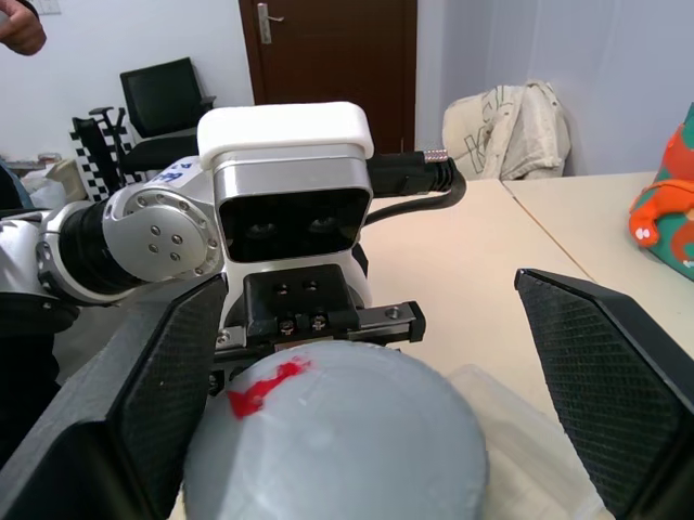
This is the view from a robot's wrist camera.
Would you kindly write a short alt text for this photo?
A gripper's open black jaws frame a rounded grey object with a red mark, with a white robot arm just beyond it.
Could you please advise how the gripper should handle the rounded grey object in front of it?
Centre the open jaws around its sides and close them gently until the grip is steady.
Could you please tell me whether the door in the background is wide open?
No, it's closed.
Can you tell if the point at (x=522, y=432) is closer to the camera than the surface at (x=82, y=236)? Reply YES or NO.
NO
